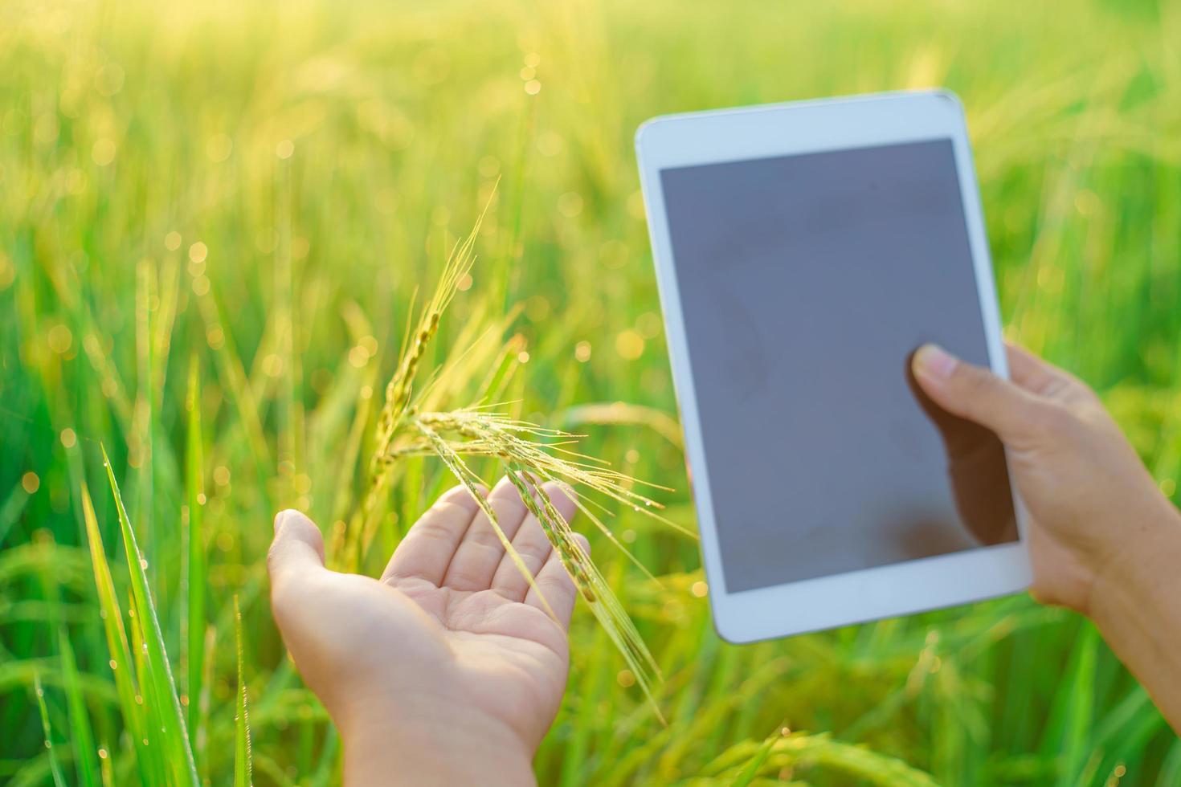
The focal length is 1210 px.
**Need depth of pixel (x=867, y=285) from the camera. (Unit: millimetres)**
471

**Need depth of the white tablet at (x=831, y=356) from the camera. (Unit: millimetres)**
461

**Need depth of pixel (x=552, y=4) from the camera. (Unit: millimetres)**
609

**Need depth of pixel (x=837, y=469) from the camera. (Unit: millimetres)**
455

